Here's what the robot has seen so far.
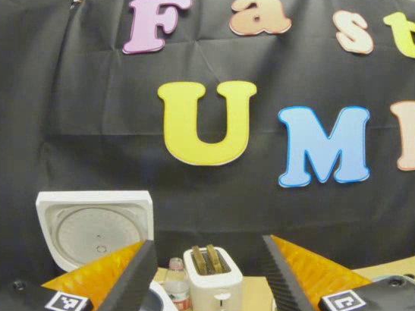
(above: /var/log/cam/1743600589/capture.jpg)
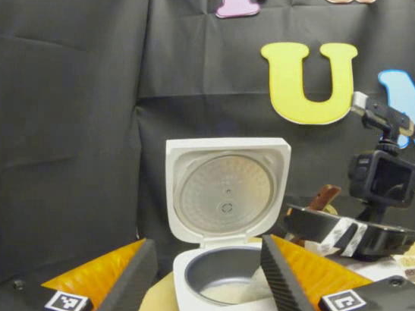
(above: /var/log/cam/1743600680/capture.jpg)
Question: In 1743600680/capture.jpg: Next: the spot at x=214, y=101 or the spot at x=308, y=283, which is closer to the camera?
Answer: the spot at x=308, y=283

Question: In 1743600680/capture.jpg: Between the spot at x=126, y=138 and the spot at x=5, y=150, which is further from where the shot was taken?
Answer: the spot at x=126, y=138

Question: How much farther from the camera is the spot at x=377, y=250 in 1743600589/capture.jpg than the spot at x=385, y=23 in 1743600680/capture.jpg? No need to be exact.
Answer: 15 cm

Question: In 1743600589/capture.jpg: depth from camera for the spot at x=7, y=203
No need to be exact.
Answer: about 69 cm

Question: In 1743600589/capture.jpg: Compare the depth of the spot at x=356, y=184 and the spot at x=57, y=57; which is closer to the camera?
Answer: the spot at x=356, y=184

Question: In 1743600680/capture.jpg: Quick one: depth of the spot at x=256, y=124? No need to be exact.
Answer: about 87 cm

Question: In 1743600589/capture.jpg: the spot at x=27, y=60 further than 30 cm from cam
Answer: yes

